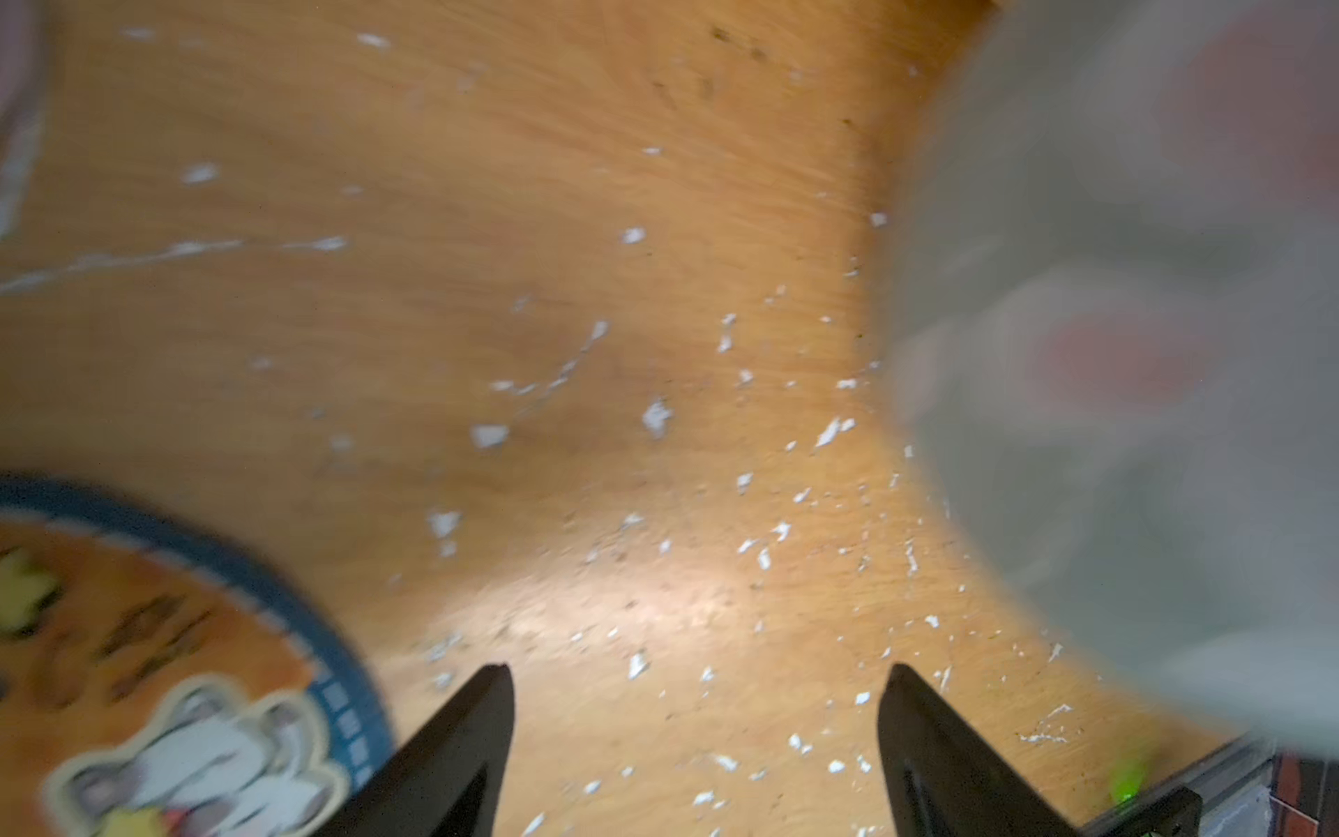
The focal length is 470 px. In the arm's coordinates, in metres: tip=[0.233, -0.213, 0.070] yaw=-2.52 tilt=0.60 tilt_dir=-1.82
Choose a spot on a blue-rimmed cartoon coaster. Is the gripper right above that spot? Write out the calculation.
Blue-rimmed cartoon coaster: pixel (144, 652)
Spot straight below the gripper: (587, 573)
Error right in the picture: about -0.101 m
Error up in the picture: about 0.002 m
Picture right, in the arm's axes = (cos(yaw), sin(yaw)) = (cos(-2.52), sin(-2.52)) = (-0.813, -0.582)
Picture up, in the arm's axes = (-sin(yaw), cos(yaw)) = (0.582, -0.813)
Move = error right * picture right + error up * picture up = -0.101 * (-0.813, -0.582) + 0.002 * (0.582, -0.813) = (0.083, 0.057) m
Target = tip + move = (0.233, -0.213) + (0.083, 0.057) = (0.316, -0.156) m
Distance to move = sqrt(0.083^2 + 0.057^2) = 0.101 m
Lined up (within 0.02 m)? 0.101 >= 0.02, so no
